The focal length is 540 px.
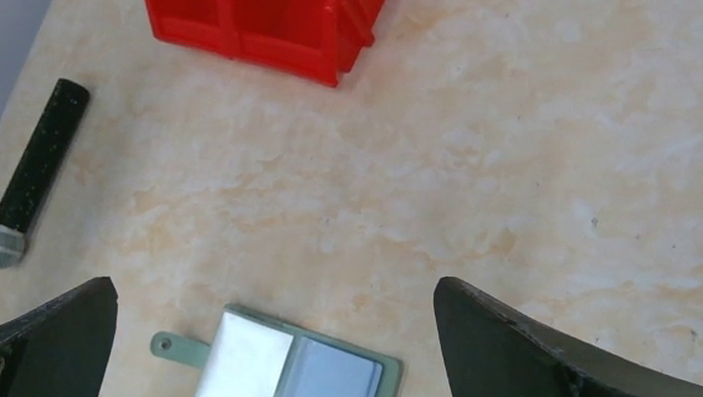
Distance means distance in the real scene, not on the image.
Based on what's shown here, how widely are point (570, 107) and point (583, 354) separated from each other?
343mm

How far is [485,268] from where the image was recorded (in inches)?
15.29

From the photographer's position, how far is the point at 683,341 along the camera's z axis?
0.333 metres

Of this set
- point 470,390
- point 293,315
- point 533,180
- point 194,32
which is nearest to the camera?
point 470,390

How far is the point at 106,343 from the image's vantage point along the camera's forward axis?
13.0cm

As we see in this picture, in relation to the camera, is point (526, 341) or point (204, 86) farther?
point (204, 86)

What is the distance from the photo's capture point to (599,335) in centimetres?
35.0

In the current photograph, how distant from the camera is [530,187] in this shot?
1.298 ft

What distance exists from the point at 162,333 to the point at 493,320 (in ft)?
1.270

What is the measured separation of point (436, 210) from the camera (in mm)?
416

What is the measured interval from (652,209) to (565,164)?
60 millimetres

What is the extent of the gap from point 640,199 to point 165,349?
370 mm

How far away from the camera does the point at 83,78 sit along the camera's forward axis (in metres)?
0.640

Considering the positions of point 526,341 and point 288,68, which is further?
point 288,68

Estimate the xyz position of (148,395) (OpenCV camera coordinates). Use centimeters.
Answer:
(-18.2, 17.6, 45.7)

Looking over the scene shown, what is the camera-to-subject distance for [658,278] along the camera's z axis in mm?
349

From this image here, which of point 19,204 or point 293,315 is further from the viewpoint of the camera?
point 19,204

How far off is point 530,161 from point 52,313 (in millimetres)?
357

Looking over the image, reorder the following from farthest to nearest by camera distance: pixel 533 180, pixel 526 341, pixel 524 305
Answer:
pixel 533 180 > pixel 524 305 > pixel 526 341

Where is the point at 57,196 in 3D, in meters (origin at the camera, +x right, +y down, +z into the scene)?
(-0.342, -0.002, 0.588)

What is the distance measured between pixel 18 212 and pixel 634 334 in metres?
0.588

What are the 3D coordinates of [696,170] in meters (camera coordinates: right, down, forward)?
(0.214, -0.017, 0.362)

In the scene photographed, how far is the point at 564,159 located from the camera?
0.394 metres
